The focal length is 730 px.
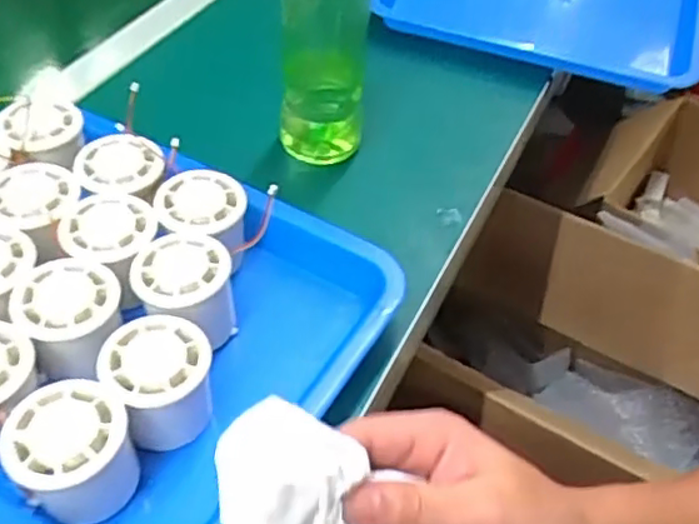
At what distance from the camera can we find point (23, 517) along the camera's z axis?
360 millimetres

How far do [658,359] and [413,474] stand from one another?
87.3 centimetres

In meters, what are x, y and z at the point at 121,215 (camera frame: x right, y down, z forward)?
(-0.142, -0.029, 0.458)

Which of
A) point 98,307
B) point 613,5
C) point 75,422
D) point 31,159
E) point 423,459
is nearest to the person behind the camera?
point 423,459

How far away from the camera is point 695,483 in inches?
14.78

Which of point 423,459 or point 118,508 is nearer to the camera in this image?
point 423,459

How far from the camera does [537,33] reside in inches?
41.15

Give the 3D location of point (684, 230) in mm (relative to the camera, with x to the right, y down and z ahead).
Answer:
(618, -58, 1331)

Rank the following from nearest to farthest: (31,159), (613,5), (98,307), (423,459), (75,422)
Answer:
(423,459)
(75,422)
(98,307)
(31,159)
(613,5)

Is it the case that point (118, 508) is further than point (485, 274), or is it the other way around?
point (485, 274)

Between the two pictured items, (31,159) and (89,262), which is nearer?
(89,262)

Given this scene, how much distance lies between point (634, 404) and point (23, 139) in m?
0.992

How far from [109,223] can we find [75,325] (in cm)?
7.7

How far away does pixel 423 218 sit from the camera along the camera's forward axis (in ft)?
1.854

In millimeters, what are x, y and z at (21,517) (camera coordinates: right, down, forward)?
(-160, 125, 360)

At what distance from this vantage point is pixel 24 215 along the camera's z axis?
0.452 metres

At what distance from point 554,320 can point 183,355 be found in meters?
0.811

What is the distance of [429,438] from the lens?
30.5 centimetres

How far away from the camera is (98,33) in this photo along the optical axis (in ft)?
3.630

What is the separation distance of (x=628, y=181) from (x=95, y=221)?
106.9 cm

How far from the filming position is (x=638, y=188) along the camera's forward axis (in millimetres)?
1329

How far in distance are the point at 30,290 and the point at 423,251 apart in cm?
26.4

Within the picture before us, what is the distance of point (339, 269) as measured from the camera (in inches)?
19.61
